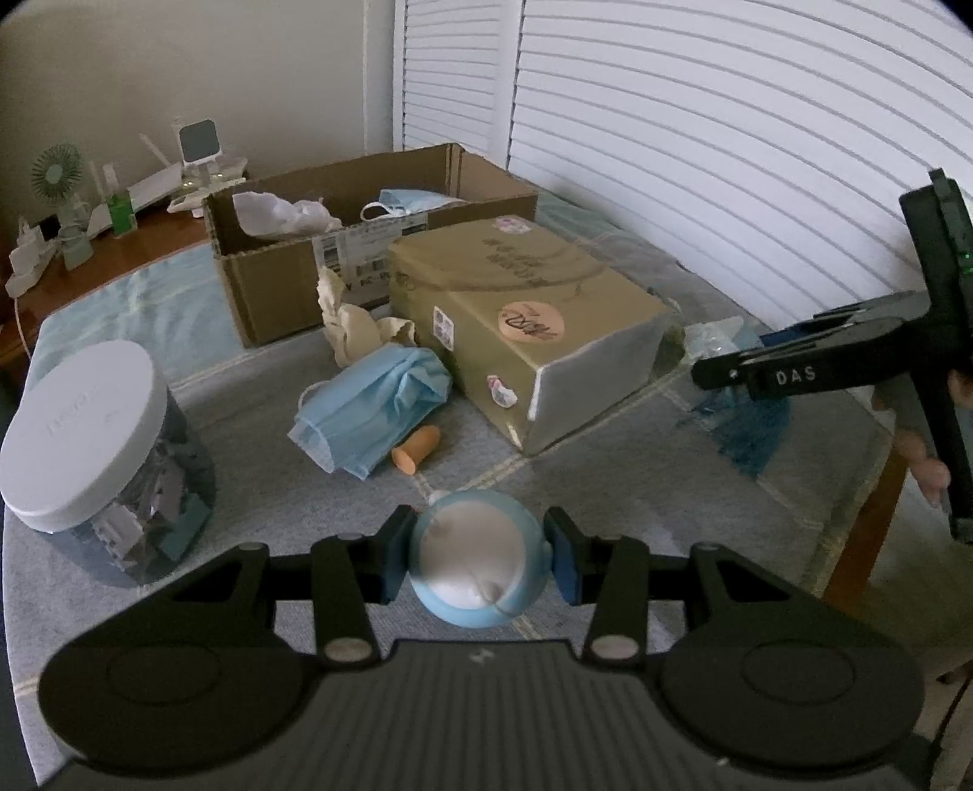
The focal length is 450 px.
Input: From the camera's view, compared with the white-lidded jar, is the cream cloth at [353, 323] right or left?
Output: right
Input: In the image, going from the small orange cone to the open cardboard box at [274, 292], is the direction up or down?
Output: up
Input: Camera-relative depth: does the white-lidded jar move closer or farther to get to the cream cloth at [353, 323]?
Output: farther
Input: Is the closed tan parcel found to the left or right of the cream cloth at [353, 323] in this wrist-cam image?
Output: right
